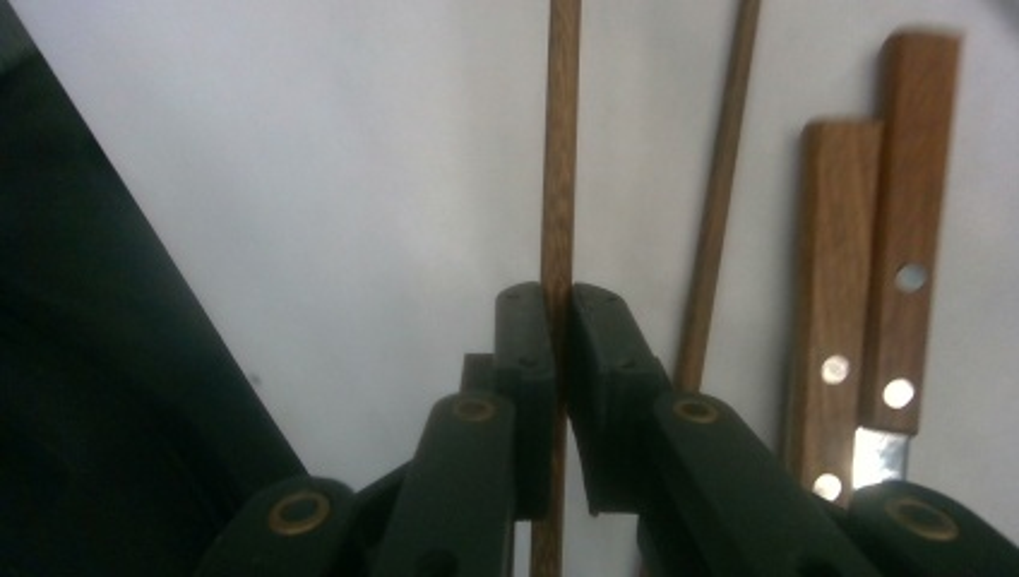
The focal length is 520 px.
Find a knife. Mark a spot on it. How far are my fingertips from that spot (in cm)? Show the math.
Where the fingertips would meet: at (550, 319), depth ≈ 11.2 cm
Knife: at (921, 51), depth ≈ 12.4 cm
Forward = object depth - fingertip depth = 12.4 - 11.2 = 1.2 cm
Right of the fingertips ≈ 9.0 cm
Down from the fingertips ≈ -6.3 cm
Total distance = √(forward² + right² + down²) = √(1.2² + 9.0² + (-6.3)²) = 11.1 cm
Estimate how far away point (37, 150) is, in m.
0.214
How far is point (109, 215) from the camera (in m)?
0.192
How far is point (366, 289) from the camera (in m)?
0.142
